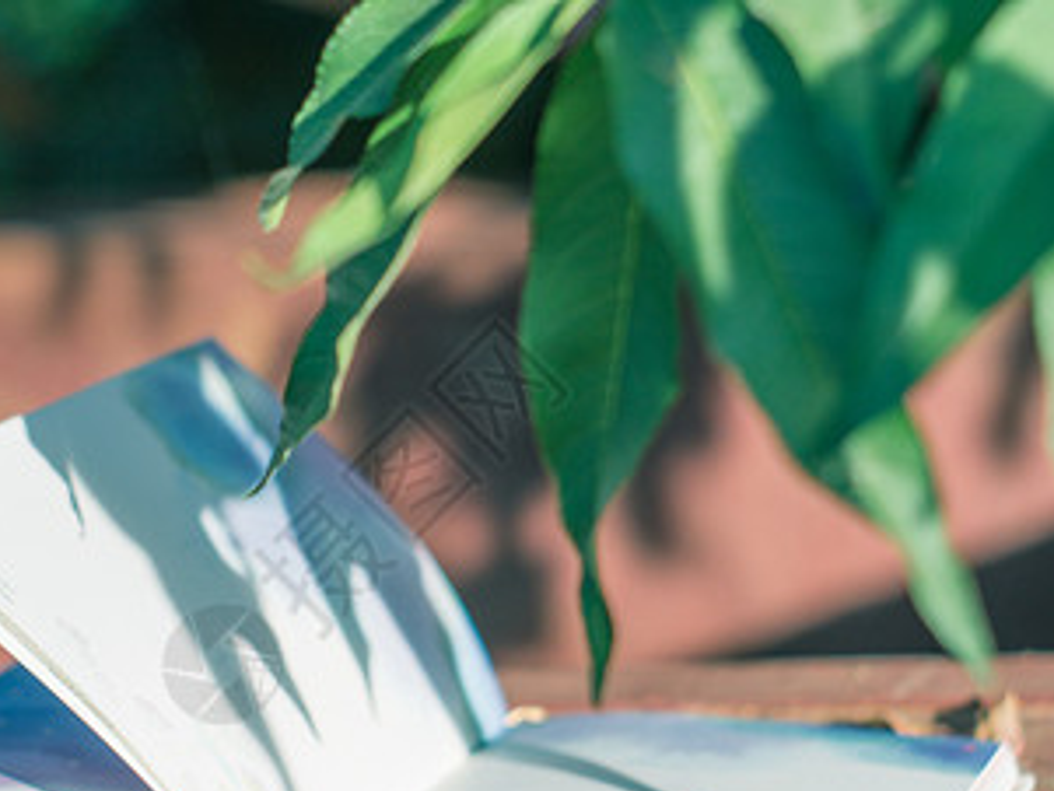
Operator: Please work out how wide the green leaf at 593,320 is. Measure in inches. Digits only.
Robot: 1.2
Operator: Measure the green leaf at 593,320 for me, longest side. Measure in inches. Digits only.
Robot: 4.8
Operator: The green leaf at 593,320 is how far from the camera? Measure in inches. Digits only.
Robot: 20.6
